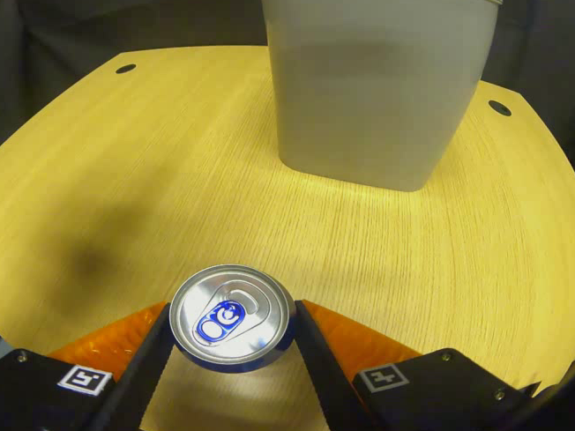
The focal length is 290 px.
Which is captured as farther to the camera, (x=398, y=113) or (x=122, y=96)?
(x=122, y=96)

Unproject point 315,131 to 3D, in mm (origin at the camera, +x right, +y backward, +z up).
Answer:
(28, -249, 87)

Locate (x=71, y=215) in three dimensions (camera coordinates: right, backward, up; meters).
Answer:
(-0.255, -0.263, -0.007)

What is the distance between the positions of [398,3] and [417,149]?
0.147m

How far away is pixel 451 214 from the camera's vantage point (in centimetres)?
27.0

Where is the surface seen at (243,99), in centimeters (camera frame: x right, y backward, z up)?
(-6.1, -38.7, 19.9)

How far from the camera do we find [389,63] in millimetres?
171

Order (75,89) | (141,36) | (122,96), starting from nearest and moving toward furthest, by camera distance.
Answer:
(122,96) < (75,89) < (141,36)

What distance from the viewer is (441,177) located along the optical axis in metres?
0.299

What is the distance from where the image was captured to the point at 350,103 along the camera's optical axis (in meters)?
0.213

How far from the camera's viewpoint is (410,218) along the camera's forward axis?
0.269 metres

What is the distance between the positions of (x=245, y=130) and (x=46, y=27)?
84.7 cm

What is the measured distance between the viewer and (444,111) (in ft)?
0.634

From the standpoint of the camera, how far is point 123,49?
22.23 inches

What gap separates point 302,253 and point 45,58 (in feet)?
3.323

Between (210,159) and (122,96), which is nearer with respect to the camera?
(210,159)

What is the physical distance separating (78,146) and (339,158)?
38.3 centimetres

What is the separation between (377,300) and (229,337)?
0.146m

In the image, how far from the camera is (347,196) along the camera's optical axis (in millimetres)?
284

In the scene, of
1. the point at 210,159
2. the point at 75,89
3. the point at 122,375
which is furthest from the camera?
the point at 75,89

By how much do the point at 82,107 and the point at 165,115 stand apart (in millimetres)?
226

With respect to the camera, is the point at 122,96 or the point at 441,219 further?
the point at 122,96

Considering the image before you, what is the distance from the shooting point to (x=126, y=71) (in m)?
0.483
